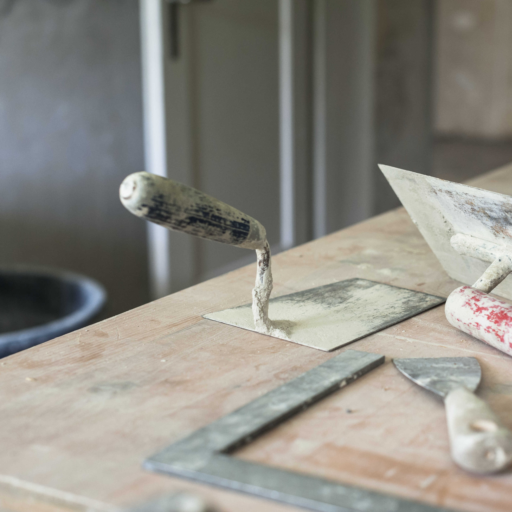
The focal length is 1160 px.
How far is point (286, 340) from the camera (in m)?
1.040
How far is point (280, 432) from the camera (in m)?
0.880
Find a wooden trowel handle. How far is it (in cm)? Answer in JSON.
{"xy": [189, 211], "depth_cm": 92.5}
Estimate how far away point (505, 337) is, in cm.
100.5
